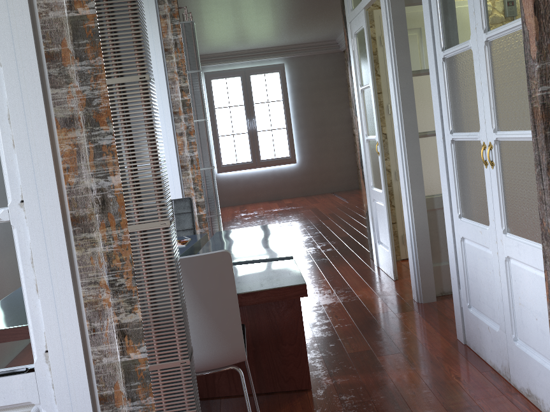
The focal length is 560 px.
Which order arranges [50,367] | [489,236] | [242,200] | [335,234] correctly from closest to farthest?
1. [50,367]
2. [489,236]
3. [335,234]
4. [242,200]

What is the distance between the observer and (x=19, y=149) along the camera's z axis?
154 cm

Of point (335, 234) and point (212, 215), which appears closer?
point (212, 215)

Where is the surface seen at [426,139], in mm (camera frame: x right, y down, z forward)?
(1068, -467, 3929)

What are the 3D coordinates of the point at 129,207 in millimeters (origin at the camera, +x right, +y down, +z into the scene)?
(-395, 5, 1544)

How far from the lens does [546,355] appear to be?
7.52 feet

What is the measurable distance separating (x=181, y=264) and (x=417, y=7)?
9.09ft

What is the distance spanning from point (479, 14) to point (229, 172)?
9.03 m

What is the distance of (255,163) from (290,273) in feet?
28.3

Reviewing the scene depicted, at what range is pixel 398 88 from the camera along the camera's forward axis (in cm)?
377

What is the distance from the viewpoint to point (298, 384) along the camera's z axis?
9.46 feet

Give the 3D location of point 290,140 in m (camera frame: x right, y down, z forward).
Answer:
(0.30, -1.30, 11.12)

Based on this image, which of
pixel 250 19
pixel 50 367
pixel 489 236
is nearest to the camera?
pixel 50 367

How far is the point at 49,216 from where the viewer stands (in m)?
1.57

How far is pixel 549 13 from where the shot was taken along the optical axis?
1.49 metres

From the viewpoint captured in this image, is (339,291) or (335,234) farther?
(335,234)

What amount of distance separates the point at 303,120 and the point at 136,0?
9.85 meters

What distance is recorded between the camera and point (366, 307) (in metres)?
4.02

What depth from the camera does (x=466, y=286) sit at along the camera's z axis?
3.04 metres

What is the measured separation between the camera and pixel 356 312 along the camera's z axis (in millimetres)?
3942

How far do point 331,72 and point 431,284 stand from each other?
789cm

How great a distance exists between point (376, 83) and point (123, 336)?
396 cm

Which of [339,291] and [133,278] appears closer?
[133,278]
